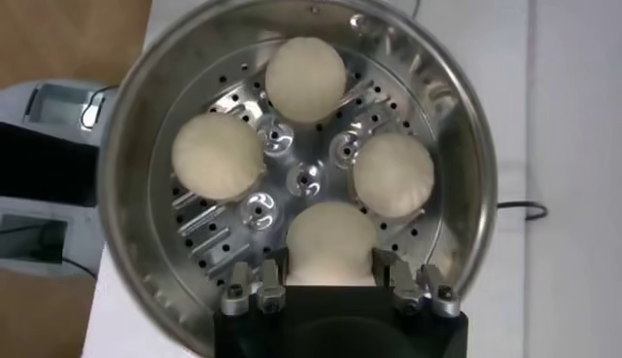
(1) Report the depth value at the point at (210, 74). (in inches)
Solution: 12.0in
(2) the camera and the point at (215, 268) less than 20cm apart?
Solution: No
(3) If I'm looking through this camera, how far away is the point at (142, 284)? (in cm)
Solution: 21.5cm
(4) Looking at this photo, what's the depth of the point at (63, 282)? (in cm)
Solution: 109.3cm
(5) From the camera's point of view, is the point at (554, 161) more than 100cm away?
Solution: No
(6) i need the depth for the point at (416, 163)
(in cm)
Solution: 27.5cm
